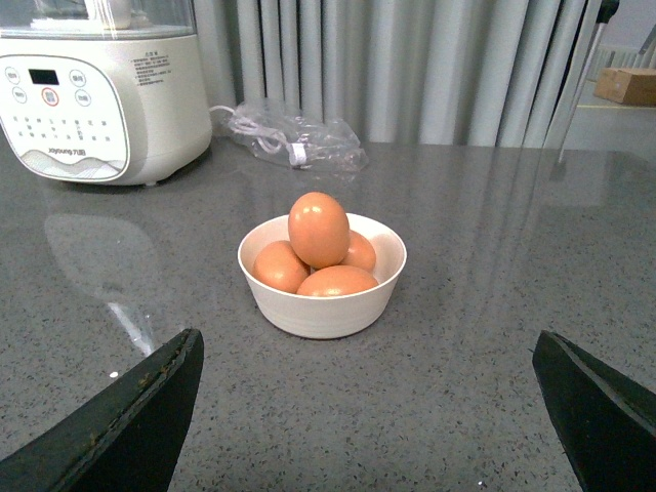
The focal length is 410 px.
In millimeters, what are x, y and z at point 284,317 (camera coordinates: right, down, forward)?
(-29, 43, 268)

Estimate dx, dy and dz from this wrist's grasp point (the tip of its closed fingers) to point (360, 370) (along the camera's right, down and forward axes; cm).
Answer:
(1.2, 5.3, 15.7)

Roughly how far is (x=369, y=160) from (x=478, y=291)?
13.49 inches

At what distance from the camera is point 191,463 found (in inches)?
8.00

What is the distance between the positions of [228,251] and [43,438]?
32.3cm

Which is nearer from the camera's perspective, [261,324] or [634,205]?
[261,324]

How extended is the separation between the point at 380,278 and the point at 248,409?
0.140 meters

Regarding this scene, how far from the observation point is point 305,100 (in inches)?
26.88

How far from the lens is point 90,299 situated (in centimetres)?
31.8

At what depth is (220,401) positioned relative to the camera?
9.29 inches

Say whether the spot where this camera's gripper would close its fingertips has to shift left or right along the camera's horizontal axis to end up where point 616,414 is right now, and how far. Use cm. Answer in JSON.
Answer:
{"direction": "right", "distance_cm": 4.5}

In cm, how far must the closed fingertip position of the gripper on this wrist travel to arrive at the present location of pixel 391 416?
14.9

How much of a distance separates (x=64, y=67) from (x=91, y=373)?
0.330 m

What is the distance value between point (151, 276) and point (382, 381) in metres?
0.217

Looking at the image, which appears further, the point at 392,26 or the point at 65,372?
the point at 392,26

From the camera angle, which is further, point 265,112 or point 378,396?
point 265,112

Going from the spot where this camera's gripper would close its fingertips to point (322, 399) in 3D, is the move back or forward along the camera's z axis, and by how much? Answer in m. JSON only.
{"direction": "forward", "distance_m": 0.138}

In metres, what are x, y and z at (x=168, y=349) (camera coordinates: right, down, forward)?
(-0.035, 0.021, 0.089)

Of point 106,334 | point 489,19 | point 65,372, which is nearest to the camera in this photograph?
point 65,372

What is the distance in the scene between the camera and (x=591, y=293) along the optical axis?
330 mm

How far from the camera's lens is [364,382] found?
0.249m

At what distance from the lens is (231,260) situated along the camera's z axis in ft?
1.208

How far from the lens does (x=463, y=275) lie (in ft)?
1.155

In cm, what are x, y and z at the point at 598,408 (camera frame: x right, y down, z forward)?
(5.2, 3.1, 7.8)

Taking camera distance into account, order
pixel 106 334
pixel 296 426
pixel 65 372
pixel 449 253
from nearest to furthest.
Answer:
1. pixel 296 426
2. pixel 65 372
3. pixel 106 334
4. pixel 449 253

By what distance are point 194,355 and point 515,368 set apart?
23.0cm

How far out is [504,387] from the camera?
9.70 inches
